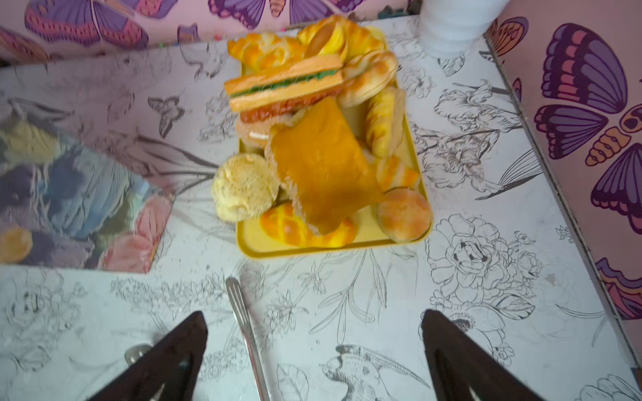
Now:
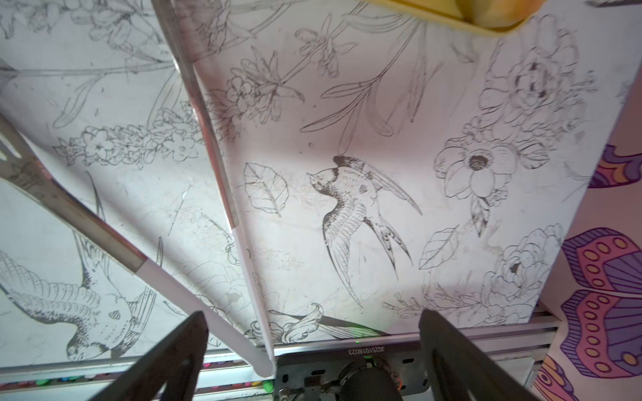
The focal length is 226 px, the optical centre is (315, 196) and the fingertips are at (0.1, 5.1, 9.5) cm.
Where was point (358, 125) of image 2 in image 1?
[347, 319]
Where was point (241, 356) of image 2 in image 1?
out of view
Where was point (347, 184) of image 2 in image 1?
[352, 368]
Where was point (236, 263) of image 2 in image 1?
out of view
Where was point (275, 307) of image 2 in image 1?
out of view
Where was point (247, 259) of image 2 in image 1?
out of view
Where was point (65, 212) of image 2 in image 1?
out of view
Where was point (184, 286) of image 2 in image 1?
out of view
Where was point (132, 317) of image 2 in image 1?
out of view
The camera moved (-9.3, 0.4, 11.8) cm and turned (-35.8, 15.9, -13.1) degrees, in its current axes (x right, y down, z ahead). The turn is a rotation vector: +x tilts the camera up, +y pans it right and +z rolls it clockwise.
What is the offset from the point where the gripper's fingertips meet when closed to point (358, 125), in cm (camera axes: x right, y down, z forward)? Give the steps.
Same point in image 1: (347, 319)
Lens distortion: small
Corrected for the turn = (347, 319) rotated by (35.8, -15.9, 13.1) degrees = (272, 164)
Shift in x = 272 - 358 = -86 px
Pixels from centre = 272 - 315 = -43 px
Depth = (focal length * move right - pixels from centre * move ahead) / shift = (226 * (-9.3) - (-43) * 11.8) / (-86) = (-2101.8 - (-507.4)) / (-86) = -1594.4 / (-86) = 18.5 cm
Right of the camera ~ 3.6 cm
Down from the camera ~ -5.5 cm
From the fingertips = (right, down, depth) - fingertips = (3.6, -5.5, 18.5) - (0.1, 5.1, 9.5) = (3.5, -10.6, 9.0) cm
Between the fingers? no
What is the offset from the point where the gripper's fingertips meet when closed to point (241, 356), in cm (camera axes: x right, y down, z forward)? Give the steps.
Same point in image 1: out of view, so can't triangulate
Depth by eye ~ 20.1 cm
Right of the camera ~ -6.6 cm
Down from the camera ~ 13.3 cm
From the fingertips = (right, down, depth) - fingertips = (-6.6, 13.3, 20.1) - (0.1, 5.1, 9.5) = (-6.7, 8.2, 10.6) cm
Between the fingers? no
